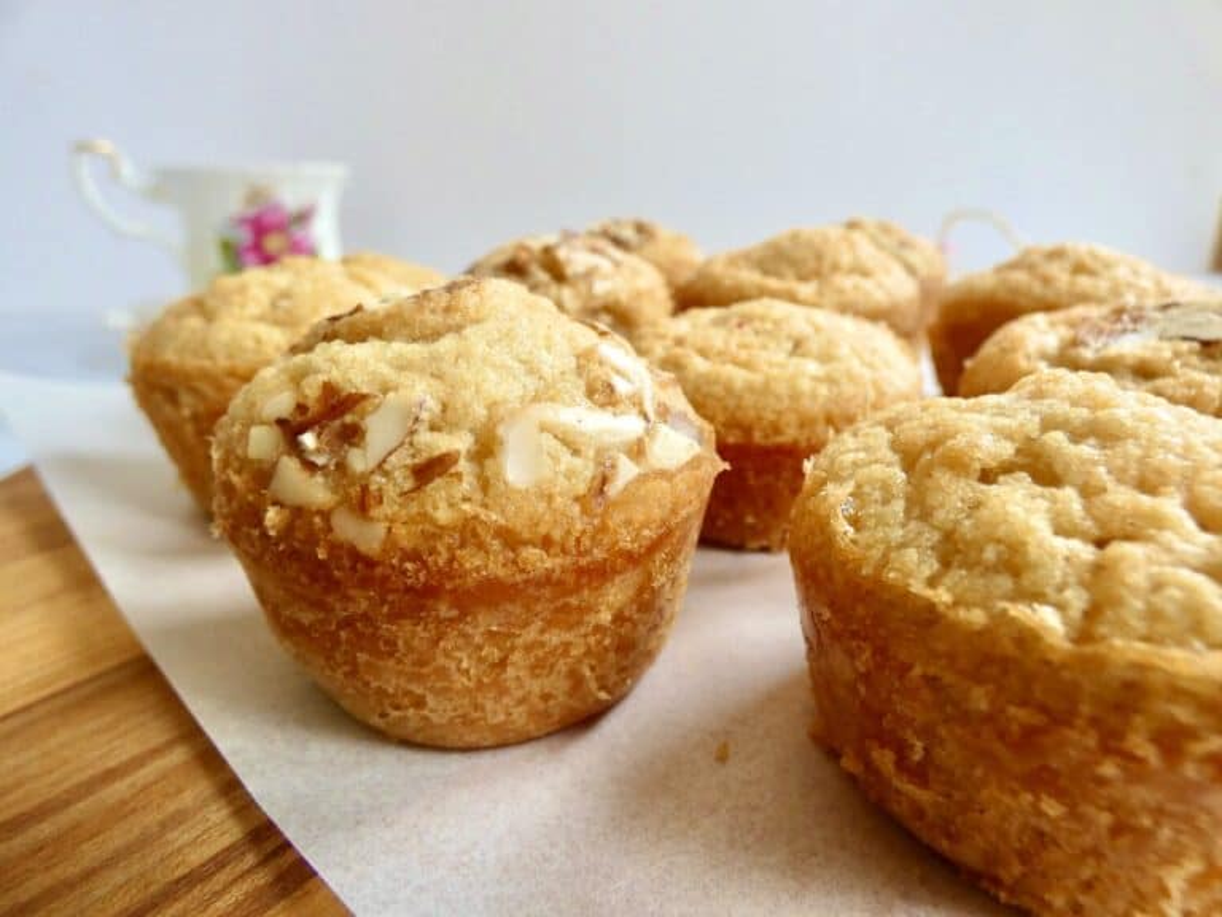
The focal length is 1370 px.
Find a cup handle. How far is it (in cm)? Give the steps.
Pixel: (124, 180)
Edges: (78, 142), (174, 253)
Size in pixels = √((174 − 78)² + (253 − 142)²) = 147 px
True size ≈ 4.7 cm
Depth = focal length × true size / size in pixels = 1370 × 4.7 / 147 = 43.8 cm
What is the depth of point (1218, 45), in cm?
53.8
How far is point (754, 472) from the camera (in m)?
0.304
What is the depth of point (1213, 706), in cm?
19.8
